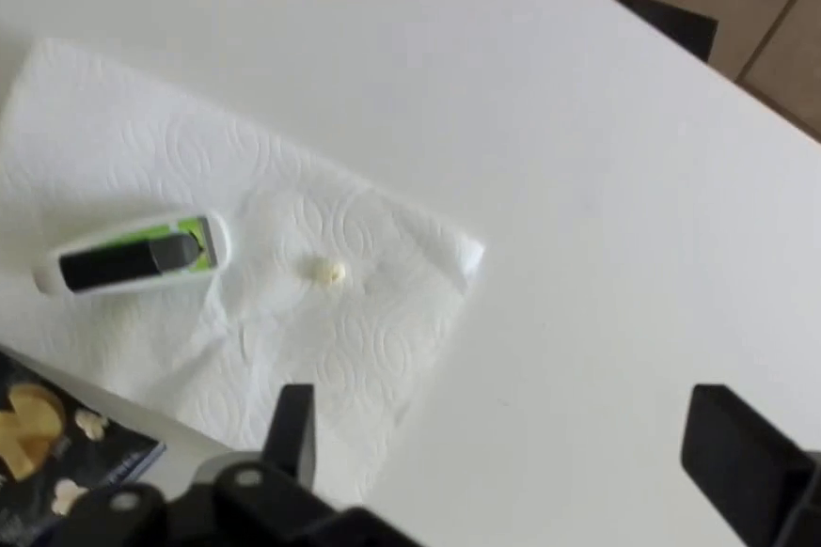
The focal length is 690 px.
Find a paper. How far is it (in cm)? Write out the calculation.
Position in the image: (118, 148)
Edges: (141, 402), (268, 132)
Span in pixels = sqrt((268 - 141)^2 + (402 - 132)^2) = 298 px
Real span ≈ 17.6 cm
Depth = focal length * real span / span in pixels = 690 * 17.6 / 298 = 40.8 cm
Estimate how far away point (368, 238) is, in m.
0.419
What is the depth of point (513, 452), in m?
0.444
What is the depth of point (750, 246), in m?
0.426
